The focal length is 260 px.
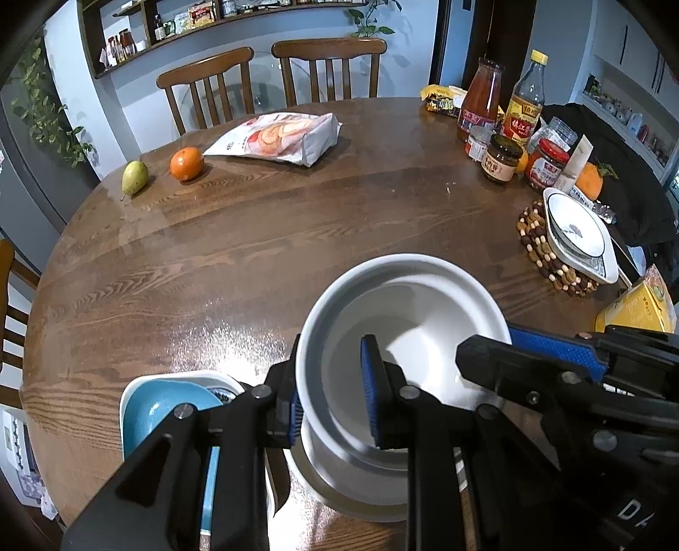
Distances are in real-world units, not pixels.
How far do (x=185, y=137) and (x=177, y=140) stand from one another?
2.3cm

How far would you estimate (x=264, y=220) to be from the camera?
31.0cm

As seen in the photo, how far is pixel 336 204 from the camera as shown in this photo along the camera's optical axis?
0.323 m

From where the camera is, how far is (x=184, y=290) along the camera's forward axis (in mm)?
256

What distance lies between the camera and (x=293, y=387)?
0.268ft

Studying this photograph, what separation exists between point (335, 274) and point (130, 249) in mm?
310

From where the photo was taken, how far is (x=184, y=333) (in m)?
0.230

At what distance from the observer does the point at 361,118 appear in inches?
18.57

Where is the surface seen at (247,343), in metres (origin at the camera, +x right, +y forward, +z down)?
(-0.087, 0.227, 0.062)

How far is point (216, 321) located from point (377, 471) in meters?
0.217

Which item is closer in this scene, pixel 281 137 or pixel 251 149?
pixel 281 137

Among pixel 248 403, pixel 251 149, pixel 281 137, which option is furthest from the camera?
pixel 251 149

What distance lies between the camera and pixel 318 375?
90mm

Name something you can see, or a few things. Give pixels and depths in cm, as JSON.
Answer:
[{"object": "white bowl", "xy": [403, 322], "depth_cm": 13.0}]

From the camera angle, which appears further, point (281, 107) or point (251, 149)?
point (281, 107)

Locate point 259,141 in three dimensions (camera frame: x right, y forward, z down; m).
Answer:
(-0.126, 0.347, -0.209)

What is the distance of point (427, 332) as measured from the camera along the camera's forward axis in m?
0.129

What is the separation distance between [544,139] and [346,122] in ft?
1.257
